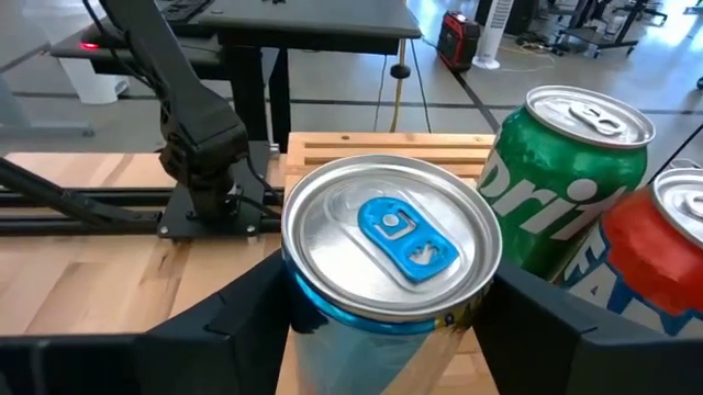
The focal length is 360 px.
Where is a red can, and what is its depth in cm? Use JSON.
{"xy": [659, 258], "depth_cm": 11.0}
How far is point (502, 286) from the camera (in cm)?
8.1
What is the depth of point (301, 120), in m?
2.323
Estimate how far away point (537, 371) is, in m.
0.069
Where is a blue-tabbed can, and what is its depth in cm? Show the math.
Pixel: (393, 247)
Opposite edges: (291, 274), (492, 274)
Size in the image = 492 − 291 = 201 px
Actual size ≈ 4.4 cm
Distance from the camera = focal length × actual size ÷ size in the image = 360 × 4.4 ÷ 201 = 7.9 cm
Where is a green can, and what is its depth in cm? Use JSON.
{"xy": [565, 176], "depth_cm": 15.0}
